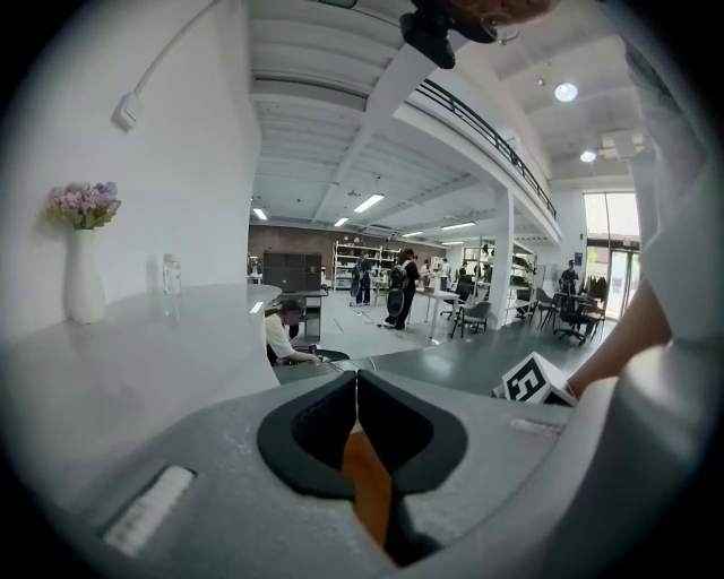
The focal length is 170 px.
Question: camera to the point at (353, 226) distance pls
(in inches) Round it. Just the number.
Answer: 189

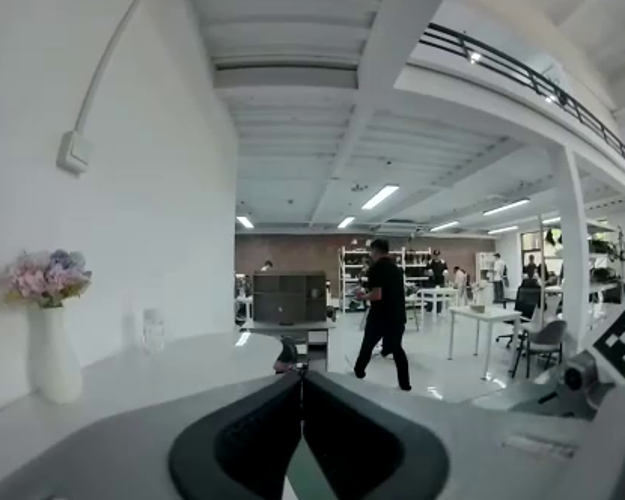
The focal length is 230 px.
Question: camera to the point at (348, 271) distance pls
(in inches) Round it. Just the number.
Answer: 183

